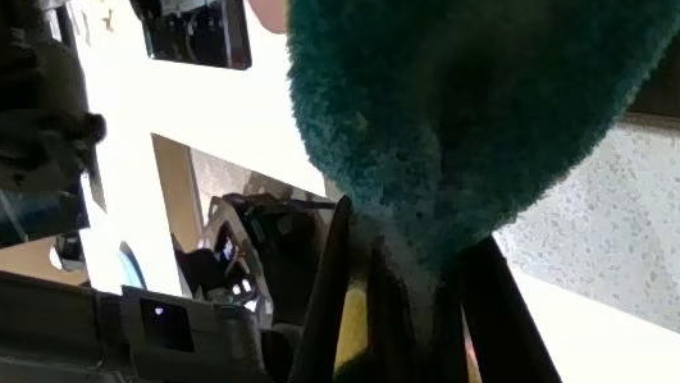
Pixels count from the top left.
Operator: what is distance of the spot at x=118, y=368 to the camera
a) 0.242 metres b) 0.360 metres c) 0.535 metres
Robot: c)
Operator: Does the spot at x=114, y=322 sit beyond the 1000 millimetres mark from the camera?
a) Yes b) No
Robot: b)
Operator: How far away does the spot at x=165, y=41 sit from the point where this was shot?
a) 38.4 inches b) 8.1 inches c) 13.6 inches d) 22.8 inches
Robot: a)
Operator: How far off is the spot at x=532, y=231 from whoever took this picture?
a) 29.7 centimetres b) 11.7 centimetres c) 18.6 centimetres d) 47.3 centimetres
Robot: d)
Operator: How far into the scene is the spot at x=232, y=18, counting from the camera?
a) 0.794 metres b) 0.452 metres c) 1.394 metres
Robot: a)
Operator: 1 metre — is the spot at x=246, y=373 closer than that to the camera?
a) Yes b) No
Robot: a)
